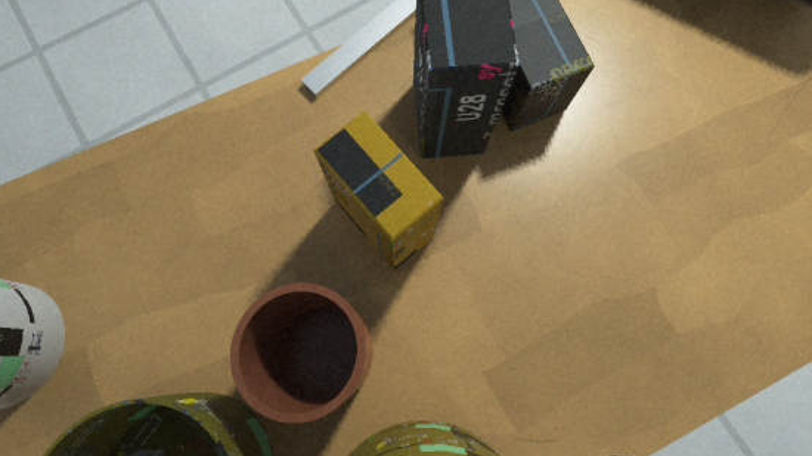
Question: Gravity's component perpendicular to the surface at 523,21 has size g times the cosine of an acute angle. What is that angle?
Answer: Approximately 0°

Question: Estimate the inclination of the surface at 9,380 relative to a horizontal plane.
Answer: Approximately 90°

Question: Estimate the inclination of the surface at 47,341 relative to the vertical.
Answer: Approximately 0°

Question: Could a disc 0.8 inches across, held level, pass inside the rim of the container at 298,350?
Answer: Yes

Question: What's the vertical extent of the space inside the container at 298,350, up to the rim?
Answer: Approximately 2.1 inches

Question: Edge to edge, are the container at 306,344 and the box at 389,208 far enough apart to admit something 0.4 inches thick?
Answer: Yes

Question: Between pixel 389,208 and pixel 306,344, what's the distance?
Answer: Approximately 3.0 inches

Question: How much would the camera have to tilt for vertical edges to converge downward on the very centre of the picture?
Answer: Approximately 12°

